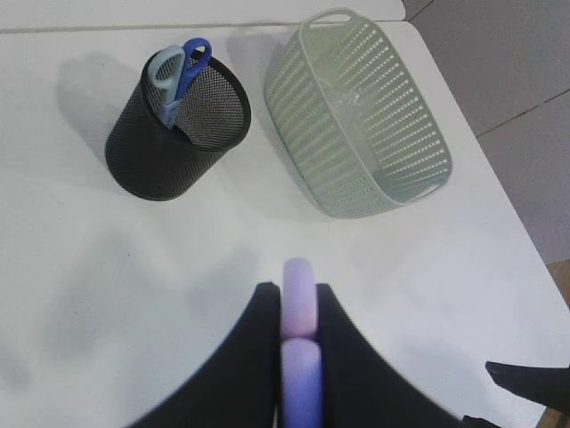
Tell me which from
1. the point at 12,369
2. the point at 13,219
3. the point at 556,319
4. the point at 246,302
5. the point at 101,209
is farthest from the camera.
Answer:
the point at 556,319

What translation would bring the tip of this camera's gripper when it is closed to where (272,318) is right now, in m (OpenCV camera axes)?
(-0.005, -0.006, -0.024)

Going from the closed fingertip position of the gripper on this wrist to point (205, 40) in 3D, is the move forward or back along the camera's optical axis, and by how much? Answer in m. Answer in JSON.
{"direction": "forward", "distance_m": 0.185}

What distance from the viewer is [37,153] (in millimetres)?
335

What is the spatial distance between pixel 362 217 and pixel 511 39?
35.38 inches

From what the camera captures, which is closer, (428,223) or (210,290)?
(210,290)

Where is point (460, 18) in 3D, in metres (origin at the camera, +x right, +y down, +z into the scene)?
(0.456, -0.475, 1.158)

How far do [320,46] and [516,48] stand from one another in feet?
2.735

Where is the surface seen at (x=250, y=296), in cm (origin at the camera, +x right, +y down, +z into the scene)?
(-3.2, 8.7, 39.2)

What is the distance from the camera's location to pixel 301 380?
0.272 ft

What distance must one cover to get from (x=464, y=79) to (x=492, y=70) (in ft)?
0.249

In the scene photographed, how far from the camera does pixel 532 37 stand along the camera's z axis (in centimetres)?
107.1

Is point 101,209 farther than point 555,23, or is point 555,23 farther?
point 555,23

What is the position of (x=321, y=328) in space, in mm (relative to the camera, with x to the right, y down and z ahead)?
(7, 27, 93)

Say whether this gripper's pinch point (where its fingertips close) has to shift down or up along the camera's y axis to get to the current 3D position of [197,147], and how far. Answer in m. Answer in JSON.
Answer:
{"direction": "up", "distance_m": 0.067}

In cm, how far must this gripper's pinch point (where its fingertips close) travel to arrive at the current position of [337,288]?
34.1

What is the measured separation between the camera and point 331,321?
0.313 feet

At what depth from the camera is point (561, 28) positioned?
1.023m

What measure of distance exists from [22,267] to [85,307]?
0.163 ft

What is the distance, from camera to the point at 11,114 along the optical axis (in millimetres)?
334

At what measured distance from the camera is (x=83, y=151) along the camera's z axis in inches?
13.97

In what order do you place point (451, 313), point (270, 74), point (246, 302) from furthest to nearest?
point (451, 313)
point (270, 74)
point (246, 302)

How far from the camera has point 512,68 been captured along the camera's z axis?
112.8cm

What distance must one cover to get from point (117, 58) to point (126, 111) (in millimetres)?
110

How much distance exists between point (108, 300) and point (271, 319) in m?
0.268

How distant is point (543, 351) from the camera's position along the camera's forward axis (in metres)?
0.625

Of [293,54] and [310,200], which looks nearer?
[293,54]
